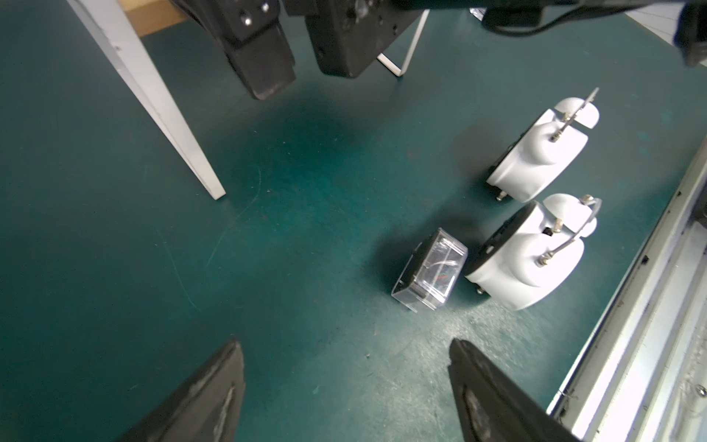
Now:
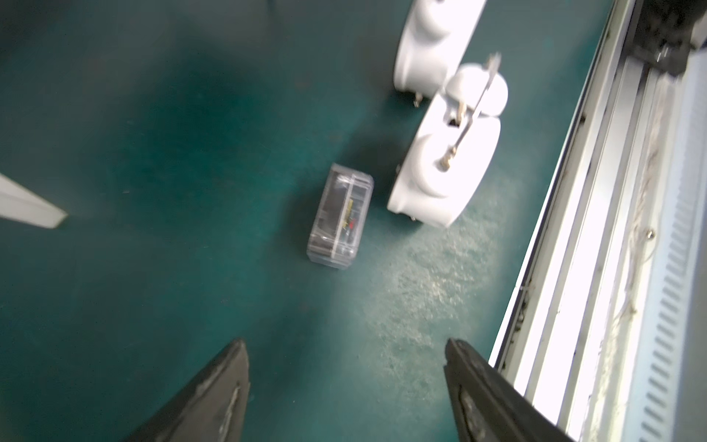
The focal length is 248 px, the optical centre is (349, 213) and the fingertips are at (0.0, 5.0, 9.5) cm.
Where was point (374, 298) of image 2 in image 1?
[432, 347]
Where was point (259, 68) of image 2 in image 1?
[381, 131]
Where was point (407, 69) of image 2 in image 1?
[504, 174]
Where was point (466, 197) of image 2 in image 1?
[545, 294]
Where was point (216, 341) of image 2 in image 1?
[301, 331]
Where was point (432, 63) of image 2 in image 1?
[529, 177]
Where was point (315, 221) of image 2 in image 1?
[419, 267]
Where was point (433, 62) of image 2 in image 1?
[530, 177]
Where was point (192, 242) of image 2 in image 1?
[303, 246]
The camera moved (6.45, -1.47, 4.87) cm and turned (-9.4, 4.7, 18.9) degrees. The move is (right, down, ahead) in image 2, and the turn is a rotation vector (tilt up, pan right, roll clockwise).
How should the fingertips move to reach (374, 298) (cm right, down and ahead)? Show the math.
Match in image 1: (432, 347)
Lens distortion: small
Without the rotation = (432, 347) rotated by (9.4, -4.7, -18.9) degrees = (435, 269)
Shift in x = 435 - 374 = 61 px
Pixels from centre = 435 - 349 = 86 px
Depth = (focal length · move right - pixels from centre · move ahead) / shift = (248 · 6.45 - 86 · 4.87) / 61 = (1599.6 - 418.82) / 61 = 1180.78 / 61 = 19.4 cm
Right of the camera ≈ 1.9 cm
Down from the camera ≈ 6.2 cm
From the fingertips = (right, down, depth) - fingertips = (1.9, 6.2, 19.4) - (0.0, 5.0, 9.5) = (1.9, 1.2, 9.9) cm
If I closed now, would that point be between the fingertips? no
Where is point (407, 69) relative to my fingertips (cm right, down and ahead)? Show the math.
Match in image 1: (504, 174)
Lens distortion: small
Without the rotation = (504, 174) rotated by (9.4, -4.7, -18.9) degrees = (458, 88)
Shift in x = 458 - 407 = 51 px
Pixels from centre = 458 - 349 = 109 px
Depth = (focal length · move right - pixels from centre · move ahead) / shift = (248 · 6.45 - 109 · 4.87) / 51 = (1599.6 - 530.83) / 51 = 1068.77 / 51 = 21.0 cm
Right of the camera ≈ 4.9 cm
Down from the camera ≈ -11.4 cm
From the fingertips = (right, down, depth) - fingertips = (4.9, -11.4, 21.0) - (0.0, 5.0, 9.5) = (4.9, -16.4, 11.5) cm
If I closed now, would that point be between the fingertips? no
